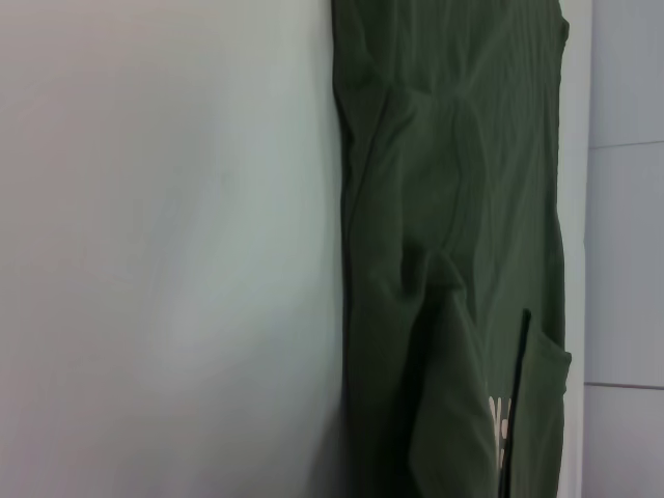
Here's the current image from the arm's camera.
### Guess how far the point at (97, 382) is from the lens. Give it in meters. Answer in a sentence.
Seen from the camera, the point at (97, 382) lies at a depth of 0.123 meters.

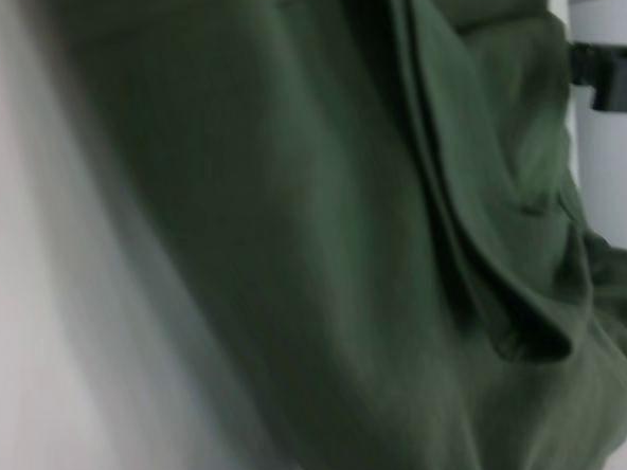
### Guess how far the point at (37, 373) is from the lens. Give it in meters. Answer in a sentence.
Seen from the camera, the point at (37, 373) lies at a depth of 0.114 meters.

